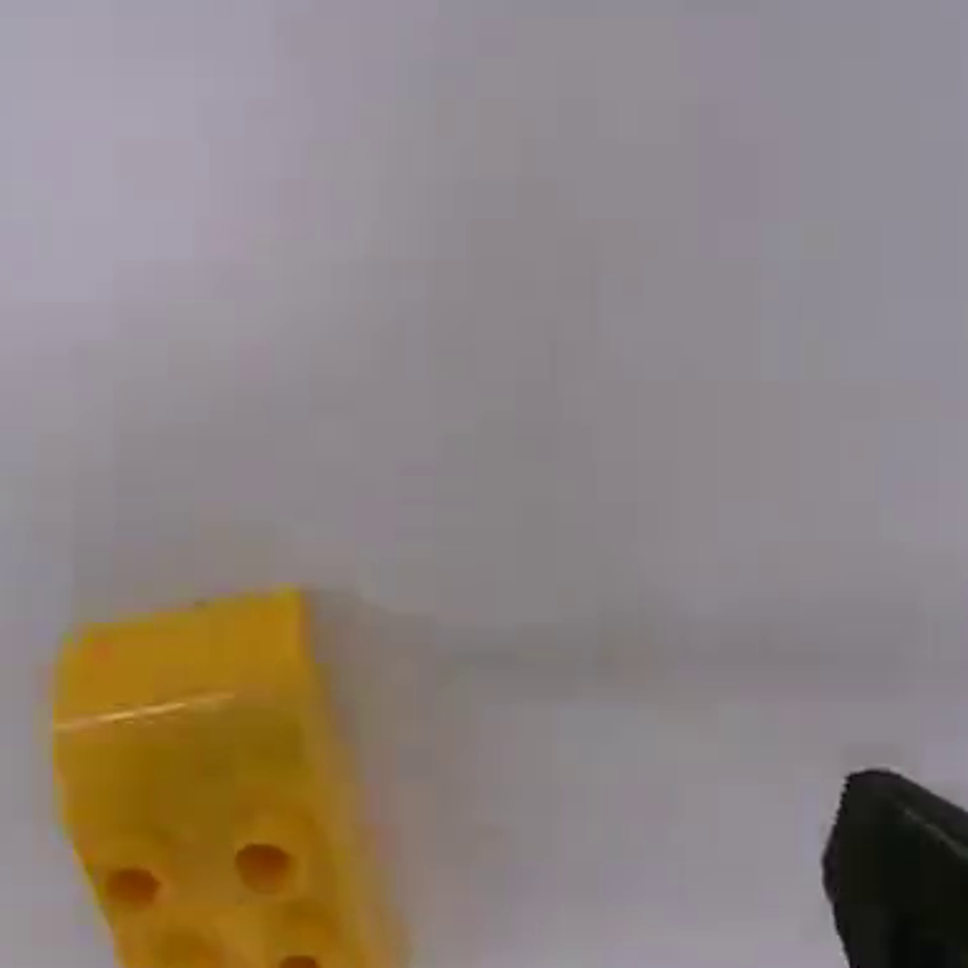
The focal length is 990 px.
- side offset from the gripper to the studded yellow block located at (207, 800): left 1.7 centimeters
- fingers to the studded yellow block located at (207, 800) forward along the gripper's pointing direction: 1.1 centimeters
